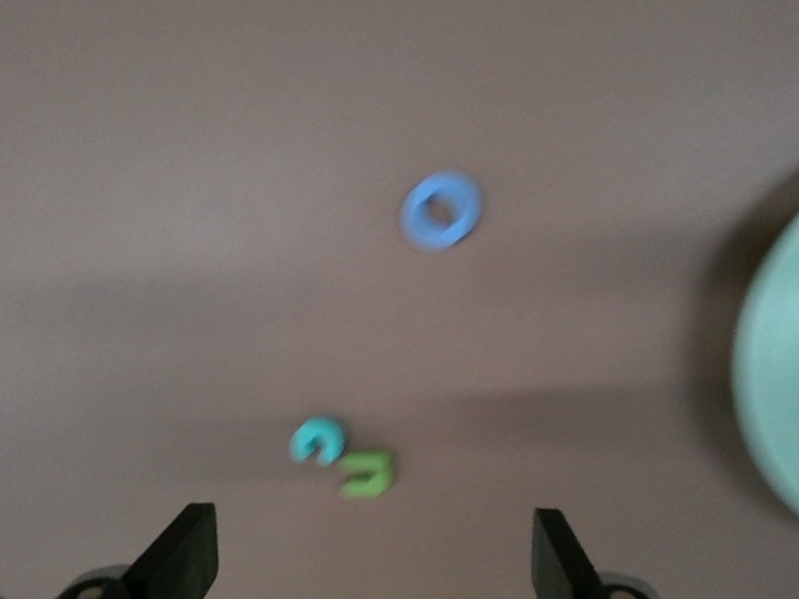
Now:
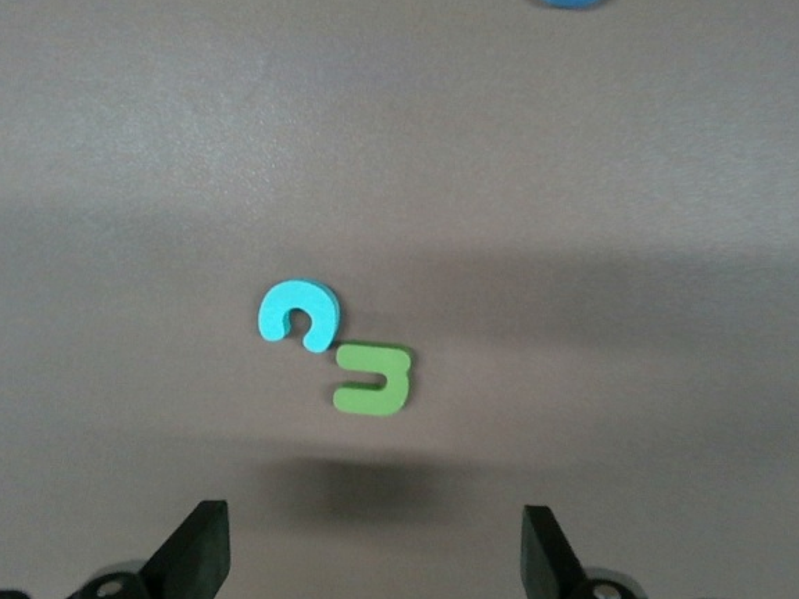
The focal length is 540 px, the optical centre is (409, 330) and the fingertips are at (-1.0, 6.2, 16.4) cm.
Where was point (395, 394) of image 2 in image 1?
[380, 482]
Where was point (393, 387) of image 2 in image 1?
[379, 476]
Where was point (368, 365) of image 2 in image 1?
[362, 465]
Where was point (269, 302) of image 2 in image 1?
[296, 439]
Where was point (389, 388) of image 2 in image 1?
[376, 478]
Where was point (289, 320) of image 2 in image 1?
[310, 446]
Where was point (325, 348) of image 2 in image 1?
[334, 459]
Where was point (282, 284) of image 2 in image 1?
[302, 427]
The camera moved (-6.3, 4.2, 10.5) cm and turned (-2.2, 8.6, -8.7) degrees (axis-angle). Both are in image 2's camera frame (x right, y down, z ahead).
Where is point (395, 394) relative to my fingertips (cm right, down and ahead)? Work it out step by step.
Same point in image 1: (380, 482)
Lens distortion: small
Without the rotation = (380, 482) rotated by (2.2, -8.6, 8.7) degrees = (277, 451)
Disparity in x = 277 − 395 = -118 px
Pixels from centre = 277 − 409 = -132 px
Depth = (focal length × move right − pixels from centre × move ahead) ÷ disparity = (540 × (-6.3) − (-132) × 10.5) ÷ (-118) = (-3402 − (-1386)) ÷ (-118) = -2016 ÷ (-118) = 17.1 cm
Right of the camera = (x − centre x) × depth ÷ focal length = (395 − 409) × 17.1 ÷ 540 = -0.4 cm
Down from the camera = (y − centre y) × depth ÷ focal length = (394 − 330) × 17.1 ÷ 540 = 2.0 cm
Offset = (right, down, depth) − fingertips = (-0.4, 2.0, 17.1) − (-1.0, 6.2, 16.4) = (0.6, -4.2, 0.7) cm
Is that point where the fingertips would close? no
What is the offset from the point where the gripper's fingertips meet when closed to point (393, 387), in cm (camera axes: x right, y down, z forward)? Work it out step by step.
Same point in image 1: (379, 476)
Lens distortion: small
Without the rotation = (379, 476) rotated by (2.2, -8.6, 8.7) degrees = (277, 445)
Disparity in x = 277 − 393 = -116 px
Pixels from centre = 277 − 409 = -132 px
Depth = (focal length × move right − pixels from centre × move ahead) ÷ disparity = (540 × (-6.3) − (-132) × 10.5) ÷ (-116) = (-3402 − (-1386)) ÷ (-116) = -2016 ÷ (-116) = 17.4 cm
Right of the camera = (x − centre x) × depth ÷ focal length = (393 − 409) × 17.4 ÷ 540 = -0.5 cm
Down from the camera = (y − centre y) × depth ÷ focal length = (387 − 330) × 17.4 ÷ 540 = 1.8 cm
Offset = (right, down, depth) − fingertips = (-0.5, 1.8, 17.4) − (-1.0, 6.2, 16.4) = (0.5, -4.4, 1.0) cm
Is that point where the fingertips would close? no
